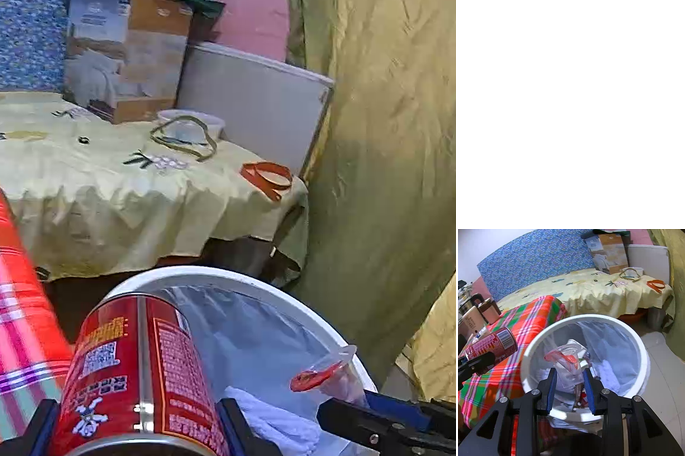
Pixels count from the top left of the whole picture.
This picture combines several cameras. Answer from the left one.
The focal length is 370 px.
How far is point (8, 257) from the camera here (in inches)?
10.49

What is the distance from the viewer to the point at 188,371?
3.95 inches

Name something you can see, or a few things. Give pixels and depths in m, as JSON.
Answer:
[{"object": "red metal drink can", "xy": [141, 408], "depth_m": 0.077}]

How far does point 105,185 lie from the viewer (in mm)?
674

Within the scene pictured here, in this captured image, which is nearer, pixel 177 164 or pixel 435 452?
pixel 435 452

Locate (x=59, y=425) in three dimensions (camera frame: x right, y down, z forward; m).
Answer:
(-0.043, 0.052, 0.079)

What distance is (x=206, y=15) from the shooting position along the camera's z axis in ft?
4.336

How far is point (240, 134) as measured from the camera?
4.299ft

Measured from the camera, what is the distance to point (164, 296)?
31.9cm

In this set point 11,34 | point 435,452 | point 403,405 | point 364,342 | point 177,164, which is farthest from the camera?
point 11,34

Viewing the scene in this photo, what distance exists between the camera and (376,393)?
19.9cm

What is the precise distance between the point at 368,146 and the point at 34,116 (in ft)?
3.353

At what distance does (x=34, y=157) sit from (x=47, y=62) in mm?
905

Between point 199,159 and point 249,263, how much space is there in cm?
36.3

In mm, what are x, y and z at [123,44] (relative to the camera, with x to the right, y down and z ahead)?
(-306, -641, 1102)

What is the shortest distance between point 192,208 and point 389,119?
0.618m

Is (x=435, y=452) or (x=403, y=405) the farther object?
(x=403, y=405)

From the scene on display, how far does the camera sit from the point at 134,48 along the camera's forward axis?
44.91 inches
